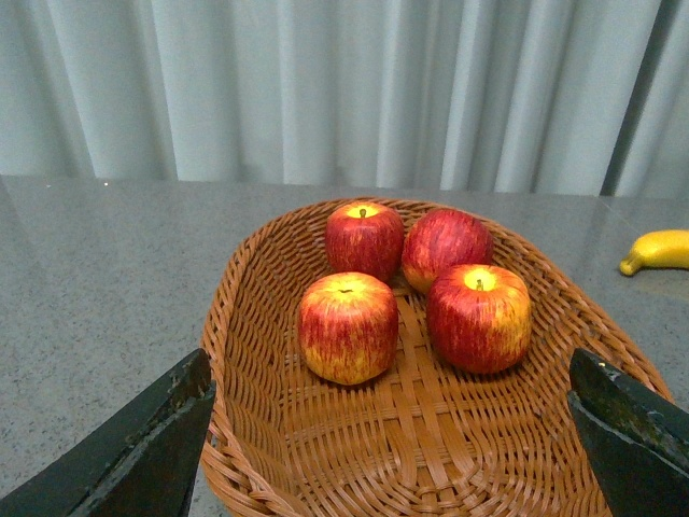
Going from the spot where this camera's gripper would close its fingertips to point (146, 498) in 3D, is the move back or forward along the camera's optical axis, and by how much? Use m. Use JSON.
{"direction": "back", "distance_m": 0.030}

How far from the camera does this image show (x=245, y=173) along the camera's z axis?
0.697 metres

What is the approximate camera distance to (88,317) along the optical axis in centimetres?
35.9

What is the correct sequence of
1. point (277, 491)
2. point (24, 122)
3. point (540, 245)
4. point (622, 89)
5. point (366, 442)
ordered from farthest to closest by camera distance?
point (24, 122)
point (622, 89)
point (540, 245)
point (366, 442)
point (277, 491)

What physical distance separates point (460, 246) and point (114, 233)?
0.400 m

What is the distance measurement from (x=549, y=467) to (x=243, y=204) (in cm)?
47.2

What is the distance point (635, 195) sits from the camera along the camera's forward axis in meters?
0.650

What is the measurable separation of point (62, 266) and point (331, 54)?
0.422 m

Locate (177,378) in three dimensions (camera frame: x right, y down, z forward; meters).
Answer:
(-0.033, 0.022, 0.084)

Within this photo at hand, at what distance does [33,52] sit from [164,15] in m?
0.217

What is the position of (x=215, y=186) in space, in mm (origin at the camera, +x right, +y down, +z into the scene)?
(-192, -117, 642)

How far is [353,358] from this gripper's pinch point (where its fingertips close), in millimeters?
158

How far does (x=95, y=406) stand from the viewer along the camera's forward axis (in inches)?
10.89

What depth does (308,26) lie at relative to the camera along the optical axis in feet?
1.812

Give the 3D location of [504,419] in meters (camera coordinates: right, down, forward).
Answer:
(0.097, 0.093, 0.259)

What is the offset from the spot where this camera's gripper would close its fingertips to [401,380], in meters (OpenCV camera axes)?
(0.029, 0.056, 0.186)

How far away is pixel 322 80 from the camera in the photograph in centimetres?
59.0

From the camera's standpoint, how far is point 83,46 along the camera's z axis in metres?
0.567

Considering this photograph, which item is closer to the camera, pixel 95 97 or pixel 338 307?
pixel 338 307

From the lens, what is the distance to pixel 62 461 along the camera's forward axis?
6.5 centimetres

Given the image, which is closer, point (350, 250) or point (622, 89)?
point (350, 250)

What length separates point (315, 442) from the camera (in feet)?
0.801

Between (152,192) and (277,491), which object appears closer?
(277,491)

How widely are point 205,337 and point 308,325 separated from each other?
2.36 inches

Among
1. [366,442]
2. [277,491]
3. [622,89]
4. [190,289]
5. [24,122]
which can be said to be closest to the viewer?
[277,491]

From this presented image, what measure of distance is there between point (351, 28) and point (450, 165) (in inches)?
9.28

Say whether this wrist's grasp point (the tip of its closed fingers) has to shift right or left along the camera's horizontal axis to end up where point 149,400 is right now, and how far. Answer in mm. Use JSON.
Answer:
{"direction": "left", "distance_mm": 45}
